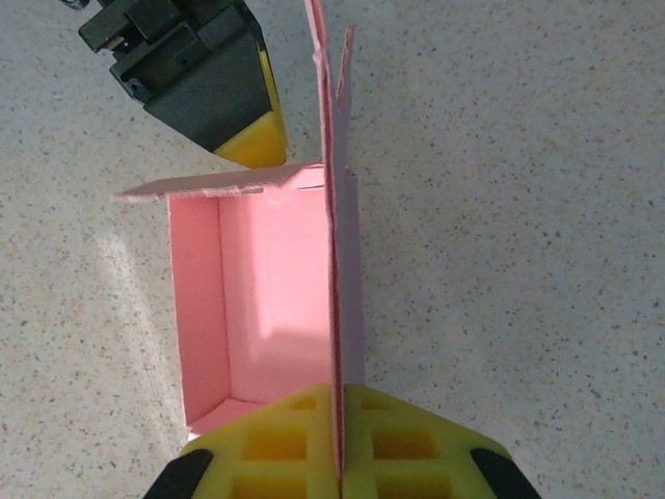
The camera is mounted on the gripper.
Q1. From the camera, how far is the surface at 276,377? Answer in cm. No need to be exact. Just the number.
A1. 24

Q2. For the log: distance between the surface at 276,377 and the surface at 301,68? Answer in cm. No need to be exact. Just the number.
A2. 24

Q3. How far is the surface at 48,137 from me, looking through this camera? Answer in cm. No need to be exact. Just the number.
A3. 33

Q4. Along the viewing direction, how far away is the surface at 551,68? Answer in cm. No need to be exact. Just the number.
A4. 31

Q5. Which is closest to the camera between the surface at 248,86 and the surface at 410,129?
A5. surface at 248,86

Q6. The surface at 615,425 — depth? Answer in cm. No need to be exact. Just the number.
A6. 26

